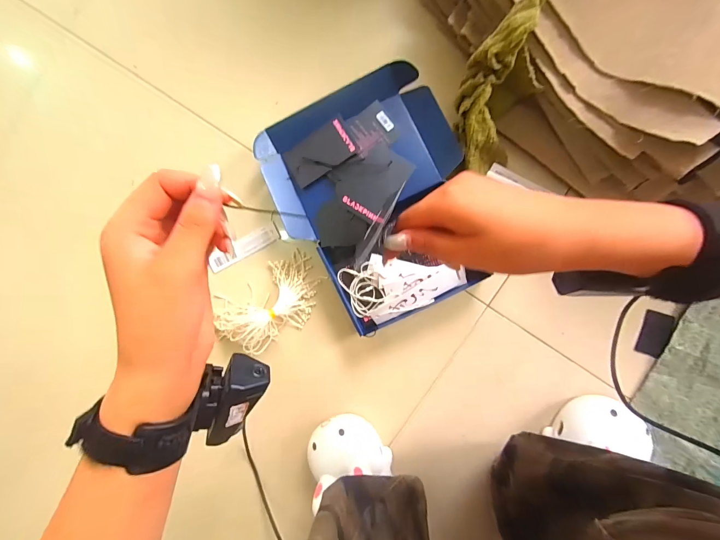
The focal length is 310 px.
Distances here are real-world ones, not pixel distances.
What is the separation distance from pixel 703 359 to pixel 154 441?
631mm

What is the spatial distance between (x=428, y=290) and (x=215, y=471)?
508mm

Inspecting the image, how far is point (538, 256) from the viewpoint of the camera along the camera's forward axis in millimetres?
177

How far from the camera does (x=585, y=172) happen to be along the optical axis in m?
0.40

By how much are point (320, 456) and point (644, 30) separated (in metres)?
0.64

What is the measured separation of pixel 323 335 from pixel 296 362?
0.06 metres

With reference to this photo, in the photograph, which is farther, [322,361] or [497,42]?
[322,361]

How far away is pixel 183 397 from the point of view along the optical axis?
185mm

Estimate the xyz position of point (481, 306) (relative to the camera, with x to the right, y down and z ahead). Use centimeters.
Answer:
(17.9, 5.4, 45.5)

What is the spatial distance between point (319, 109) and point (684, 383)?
0.64 metres

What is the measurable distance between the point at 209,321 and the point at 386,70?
396 mm

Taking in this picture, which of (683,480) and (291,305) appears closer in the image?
(683,480)

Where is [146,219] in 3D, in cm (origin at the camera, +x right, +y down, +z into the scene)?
(-11.6, -2.7, 16.9)

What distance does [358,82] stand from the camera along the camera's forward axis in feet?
1.41

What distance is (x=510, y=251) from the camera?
18.2 cm

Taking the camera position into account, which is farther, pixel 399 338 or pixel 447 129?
pixel 399 338

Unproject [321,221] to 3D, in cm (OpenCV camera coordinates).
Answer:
(-5.4, -6.8, 43.3)

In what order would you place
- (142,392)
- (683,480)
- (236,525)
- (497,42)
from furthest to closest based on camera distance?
(236,525) → (497,42) → (683,480) → (142,392)

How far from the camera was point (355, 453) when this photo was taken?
0.41 metres

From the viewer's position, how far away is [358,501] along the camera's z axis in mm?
333

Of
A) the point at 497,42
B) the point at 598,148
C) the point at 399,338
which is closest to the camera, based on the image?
the point at 497,42

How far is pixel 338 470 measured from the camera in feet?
1.35

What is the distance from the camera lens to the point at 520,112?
0.41 m
